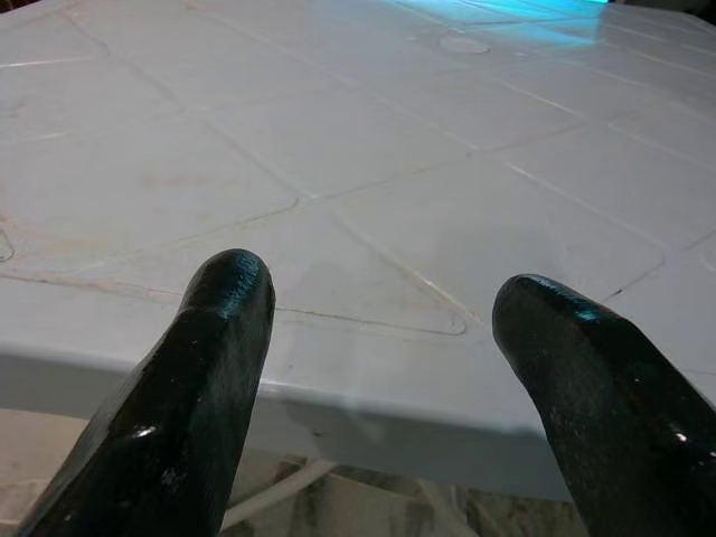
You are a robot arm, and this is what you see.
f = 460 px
Query: What's the distance from my viewpoint to point (402, 290)? Give it in millimeters. Roughly is fine. Write numbers in words.
Result: One hundred seventy-one millimetres.
Query: What distance separates point (327, 272) from point (18, 106)? Give it in millimeters. Roughly is fine. Write numbers in words.
Result: Two hundred ten millimetres.
Query: Between point (205, 396) and point (248, 85), what's closest to the camera?
Result: Point (205, 396).
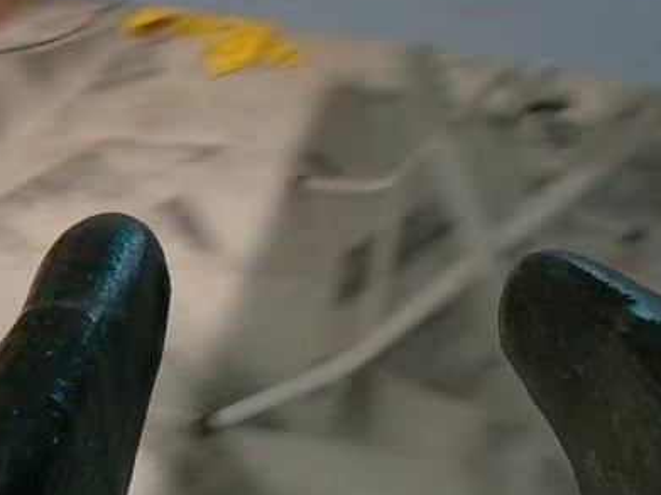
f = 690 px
Query: What's the distance from my viewpoint to point (513, 357)? Give it in millimeters. Roughly is fine. Write numbers in words.
Result: One hundred seven millimetres.
Query: What distance separates point (513, 357) from point (415, 399)? Give it in millimeters. Roughly is fine. Write numbers in words.
Result: Eight hundred forty-six millimetres.
Query: Between point (257, 490) and point (506, 294), what's closest to the camera?
Result: Point (506, 294).
